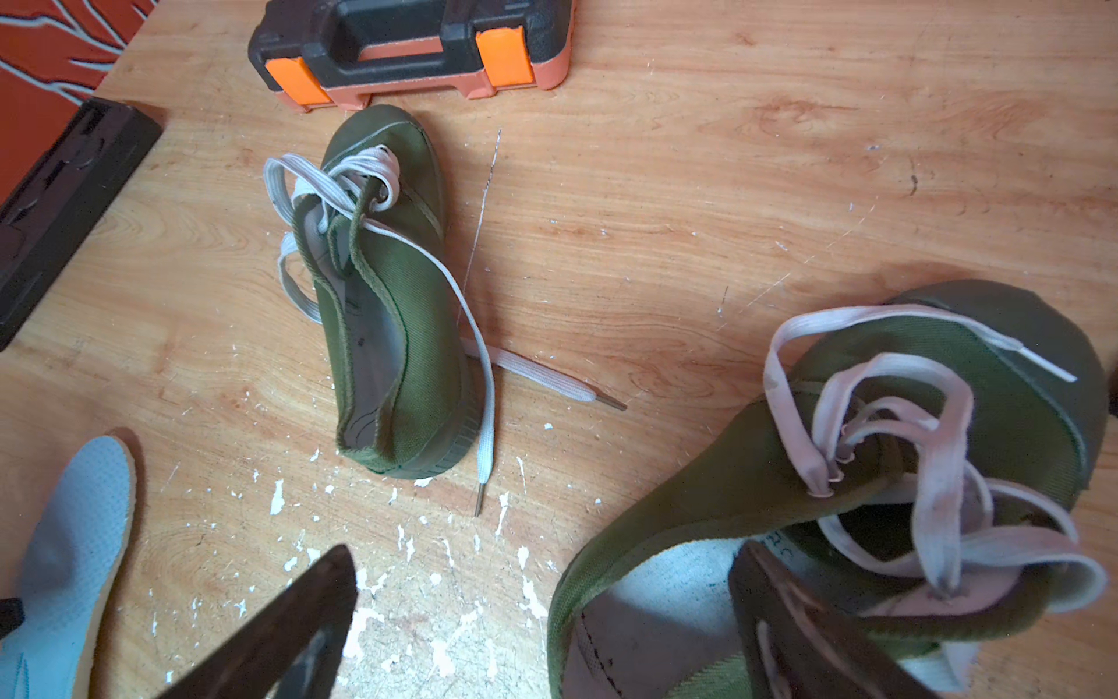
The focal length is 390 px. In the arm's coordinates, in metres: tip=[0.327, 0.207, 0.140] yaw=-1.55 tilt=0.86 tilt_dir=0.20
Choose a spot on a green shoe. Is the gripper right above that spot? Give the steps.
Green shoe: at (413, 420)
Where the gripper would land: (586, 540)
Gap right in the picture ≈ -0.082 m
Gap up in the picture ≈ 0.048 m
Picture right, in the arm's axes = (cos(yaw), sin(yaw)) = (cos(-1.55), sin(-1.55)) = (0.021, -1.000)
Picture up, in the arm's axes = (-sin(yaw), cos(yaw)) = (1.000, 0.021)
Move = gap right × picture right + gap up × picture up = -0.082 × (0.021, -1.000) + 0.048 × (1.000, 0.021) = (0.046, 0.083) m
New position = tip + move = (0.327, 0.207) + (0.046, 0.083) = (0.373, 0.290) m
Distance to move = √(0.046² + 0.083²) = 0.095 m
Lined up (within 0.02 m)? 0.095 ≥ 0.02, so no
